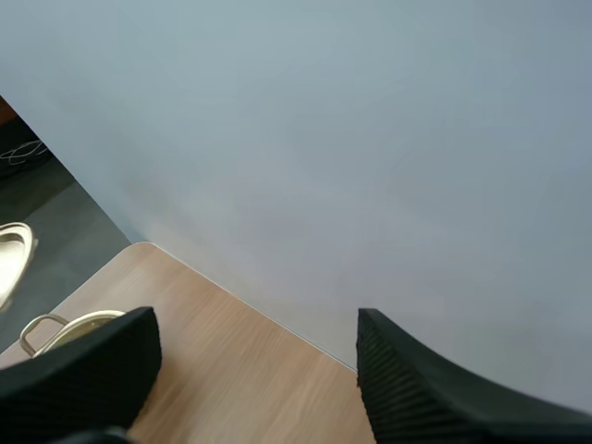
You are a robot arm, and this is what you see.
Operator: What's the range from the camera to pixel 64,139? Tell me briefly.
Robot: Looks like 50.8 cm.
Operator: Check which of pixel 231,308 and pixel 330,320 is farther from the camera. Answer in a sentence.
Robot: I think pixel 231,308.
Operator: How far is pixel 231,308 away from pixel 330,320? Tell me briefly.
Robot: 21.7 cm
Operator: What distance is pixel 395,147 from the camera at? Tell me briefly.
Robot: Around 17.8 cm.
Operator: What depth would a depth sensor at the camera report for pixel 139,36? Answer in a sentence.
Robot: The depth is 23.7 cm.
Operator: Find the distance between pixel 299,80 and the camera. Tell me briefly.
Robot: Maybe 18.4 cm.
